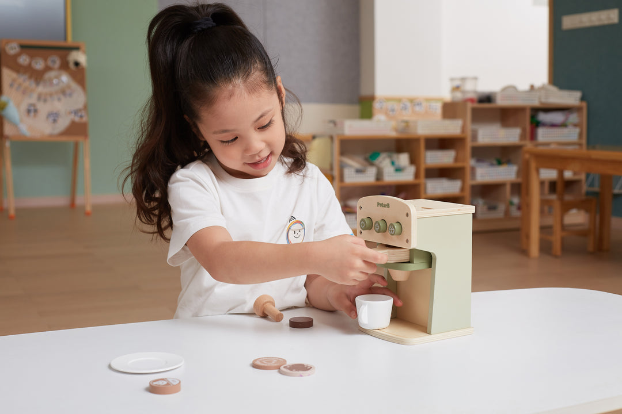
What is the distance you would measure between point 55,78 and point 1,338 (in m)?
5.17

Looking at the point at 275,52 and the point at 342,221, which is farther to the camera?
the point at 275,52

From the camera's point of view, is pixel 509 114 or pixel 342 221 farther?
pixel 509 114

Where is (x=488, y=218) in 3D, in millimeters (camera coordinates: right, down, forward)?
(1300, 82, 4602)

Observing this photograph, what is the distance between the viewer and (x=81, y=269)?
337 centimetres

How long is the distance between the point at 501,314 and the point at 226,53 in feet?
1.75

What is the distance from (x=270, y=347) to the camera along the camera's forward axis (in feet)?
2.38

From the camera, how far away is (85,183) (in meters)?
5.29

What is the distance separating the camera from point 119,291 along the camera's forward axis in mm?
2949

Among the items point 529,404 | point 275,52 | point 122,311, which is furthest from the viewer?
point 275,52

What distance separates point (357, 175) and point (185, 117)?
3.26 metres

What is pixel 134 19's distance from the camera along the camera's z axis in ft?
19.5

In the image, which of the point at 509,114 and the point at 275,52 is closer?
the point at 509,114

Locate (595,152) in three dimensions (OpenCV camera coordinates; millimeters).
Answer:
(1446, -277, 3189)

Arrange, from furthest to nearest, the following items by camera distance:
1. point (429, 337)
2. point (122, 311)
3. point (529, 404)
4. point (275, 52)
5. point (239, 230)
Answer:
point (275, 52), point (122, 311), point (239, 230), point (429, 337), point (529, 404)

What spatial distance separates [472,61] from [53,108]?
4.50 m

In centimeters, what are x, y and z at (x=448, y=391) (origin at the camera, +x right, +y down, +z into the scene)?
(13, 17, 58)

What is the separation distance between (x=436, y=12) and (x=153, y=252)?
4190 millimetres

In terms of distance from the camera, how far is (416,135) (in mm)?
4398

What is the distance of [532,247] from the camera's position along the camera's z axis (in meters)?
3.62

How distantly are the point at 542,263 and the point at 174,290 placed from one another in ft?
6.45

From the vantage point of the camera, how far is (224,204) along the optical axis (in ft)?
3.30

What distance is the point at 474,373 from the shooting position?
0.63 m
